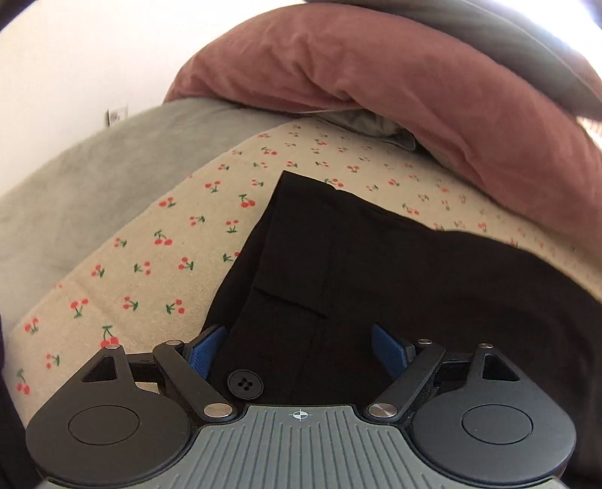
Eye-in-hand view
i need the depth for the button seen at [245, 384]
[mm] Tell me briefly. 113 mm from the camera.
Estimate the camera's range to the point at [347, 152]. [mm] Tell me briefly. 319 mm, roughly.
